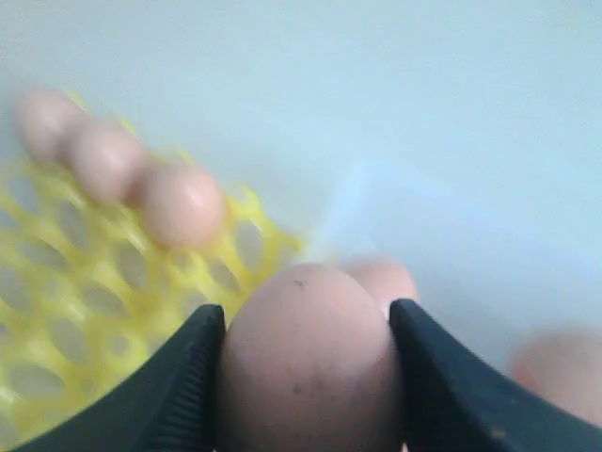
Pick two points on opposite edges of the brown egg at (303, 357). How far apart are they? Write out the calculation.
Physical span ≈ 3.9 cm
Edges: (220, 357), (398, 357)
Span in pixels = 398 − 220 = 178 px
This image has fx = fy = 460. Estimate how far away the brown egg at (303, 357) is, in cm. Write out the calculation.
Distance = focal length × physical span ÷ span in pixels = 460 × 3.9 ÷ 178 = 10.1 cm
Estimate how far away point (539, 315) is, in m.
0.253
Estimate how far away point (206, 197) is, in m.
0.244
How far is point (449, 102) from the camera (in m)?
0.330
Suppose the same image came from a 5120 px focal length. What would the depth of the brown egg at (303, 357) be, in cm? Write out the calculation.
Distance = focal length × physical span ÷ span in pixels = 5120 × 3.9 ÷ 178 = 112.2 cm
